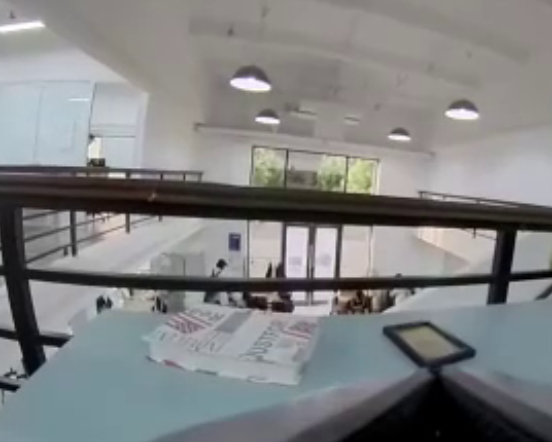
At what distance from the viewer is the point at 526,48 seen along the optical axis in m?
3.28

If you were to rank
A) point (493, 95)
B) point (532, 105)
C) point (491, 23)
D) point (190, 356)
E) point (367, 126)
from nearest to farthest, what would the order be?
point (190, 356) → point (491, 23) → point (532, 105) → point (493, 95) → point (367, 126)

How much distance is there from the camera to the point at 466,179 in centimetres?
511.4

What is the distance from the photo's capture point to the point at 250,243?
7.27m

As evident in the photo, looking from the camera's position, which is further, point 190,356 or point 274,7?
point 274,7

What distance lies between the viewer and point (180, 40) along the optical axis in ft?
17.01

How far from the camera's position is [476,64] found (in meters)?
4.15

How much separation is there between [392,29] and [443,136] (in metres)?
2.79

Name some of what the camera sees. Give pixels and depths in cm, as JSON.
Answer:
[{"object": "magazine", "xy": [237, 340], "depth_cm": 49.9}]

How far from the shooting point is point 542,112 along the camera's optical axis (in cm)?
331.2

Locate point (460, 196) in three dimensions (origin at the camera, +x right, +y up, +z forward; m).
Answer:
(3.484, 0.504, 5.276)

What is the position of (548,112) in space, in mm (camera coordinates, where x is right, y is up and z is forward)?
(3820, 1727, 3197)

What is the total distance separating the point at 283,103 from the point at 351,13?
2.66 metres

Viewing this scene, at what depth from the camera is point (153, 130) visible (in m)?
5.29

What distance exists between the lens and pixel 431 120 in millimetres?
5651

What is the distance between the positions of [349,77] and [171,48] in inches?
123.40

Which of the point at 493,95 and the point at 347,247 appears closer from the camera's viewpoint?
the point at 493,95

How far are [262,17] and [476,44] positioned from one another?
10.744ft
